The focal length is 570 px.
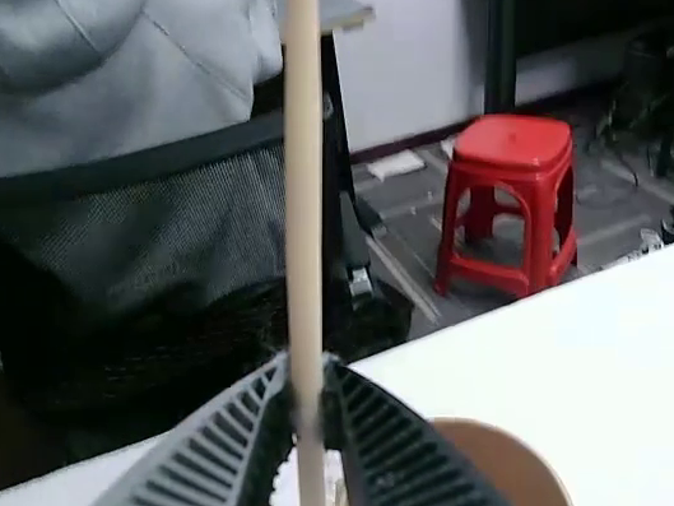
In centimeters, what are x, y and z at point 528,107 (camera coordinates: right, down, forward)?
(77.0, -58.5, 234.5)

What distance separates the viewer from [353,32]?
6.659 feet

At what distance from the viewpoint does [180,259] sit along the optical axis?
2.106ft

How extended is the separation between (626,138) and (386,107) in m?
0.923

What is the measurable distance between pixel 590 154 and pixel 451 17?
722mm

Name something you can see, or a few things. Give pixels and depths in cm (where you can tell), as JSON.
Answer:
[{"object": "red plastic stool", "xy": [511, 194]}, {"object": "grey floor", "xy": [415, 259], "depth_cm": 172.4}, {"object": "pale wall", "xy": [403, 49], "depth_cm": 212.1}, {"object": "dark-legged table", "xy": [501, 36], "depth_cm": 206.2}]

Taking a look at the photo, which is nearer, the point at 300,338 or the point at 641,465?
the point at 300,338

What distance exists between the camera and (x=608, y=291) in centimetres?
52.1

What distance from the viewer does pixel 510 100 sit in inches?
86.26

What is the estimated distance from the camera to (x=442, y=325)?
4.837 feet

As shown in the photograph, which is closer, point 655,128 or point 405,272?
point 405,272

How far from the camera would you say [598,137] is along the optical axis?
2259 mm

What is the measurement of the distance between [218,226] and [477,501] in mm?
568

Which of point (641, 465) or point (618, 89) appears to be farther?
point (618, 89)

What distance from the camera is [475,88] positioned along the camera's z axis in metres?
2.302

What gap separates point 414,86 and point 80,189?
1.903 meters

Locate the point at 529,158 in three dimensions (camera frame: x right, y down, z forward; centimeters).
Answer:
(44.9, -22.0, 135.6)

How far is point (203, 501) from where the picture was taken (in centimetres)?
8.7
